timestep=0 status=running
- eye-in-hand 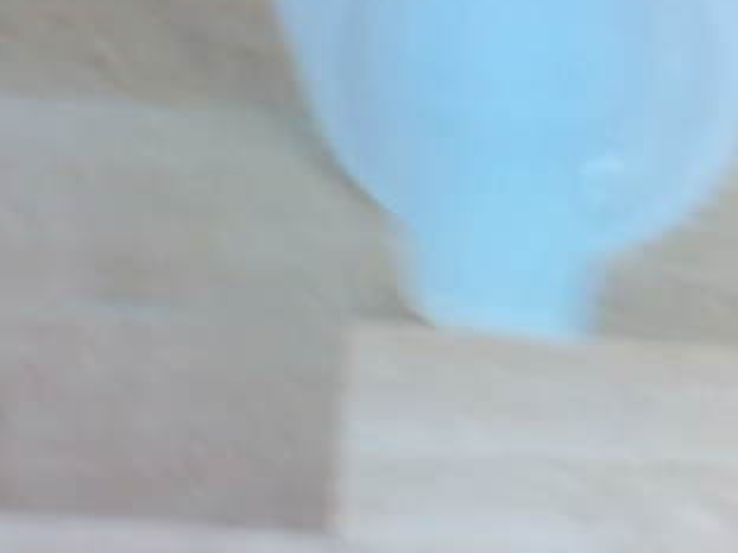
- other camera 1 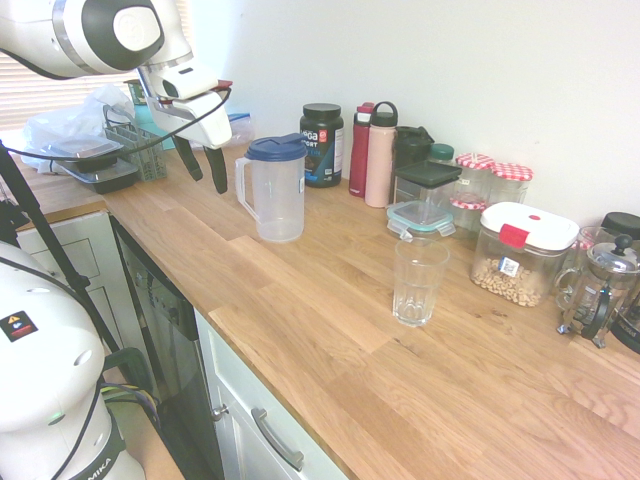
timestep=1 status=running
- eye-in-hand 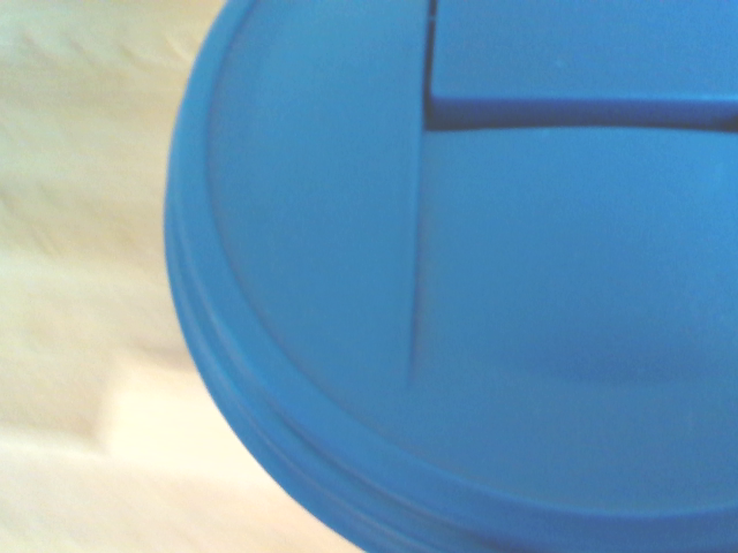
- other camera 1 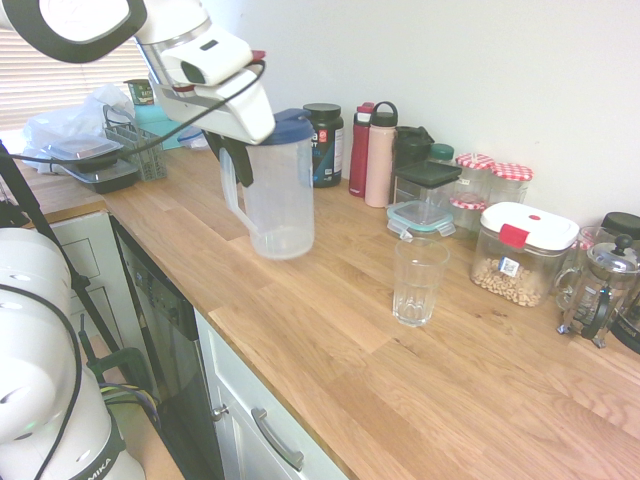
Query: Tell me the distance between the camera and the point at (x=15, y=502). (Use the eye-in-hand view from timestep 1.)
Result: Roughly 0.372 metres
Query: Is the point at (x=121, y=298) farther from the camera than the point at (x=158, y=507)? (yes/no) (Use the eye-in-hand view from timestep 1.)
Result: Yes
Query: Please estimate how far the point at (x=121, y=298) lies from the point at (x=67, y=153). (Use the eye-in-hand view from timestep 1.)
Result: Roughly 0.123 metres
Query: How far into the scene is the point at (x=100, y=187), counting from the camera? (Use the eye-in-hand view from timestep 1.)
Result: Roughly 0.464 metres
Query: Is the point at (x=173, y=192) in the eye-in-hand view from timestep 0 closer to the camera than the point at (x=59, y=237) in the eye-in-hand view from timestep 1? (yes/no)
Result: Yes
